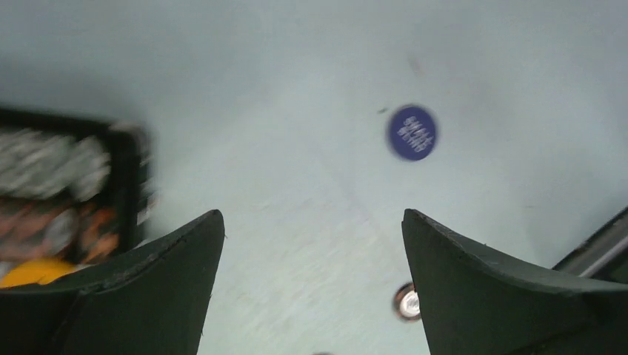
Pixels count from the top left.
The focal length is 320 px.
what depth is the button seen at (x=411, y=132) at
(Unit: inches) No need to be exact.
Approximately 11 in
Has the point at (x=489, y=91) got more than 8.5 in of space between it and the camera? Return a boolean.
True
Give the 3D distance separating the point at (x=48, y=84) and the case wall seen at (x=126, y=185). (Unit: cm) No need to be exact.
Approximately 10 cm
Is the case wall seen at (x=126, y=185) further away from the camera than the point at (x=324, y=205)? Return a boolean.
False
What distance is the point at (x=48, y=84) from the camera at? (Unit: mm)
Approximately 220 mm
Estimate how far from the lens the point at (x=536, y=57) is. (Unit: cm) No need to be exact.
Approximately 30 cm
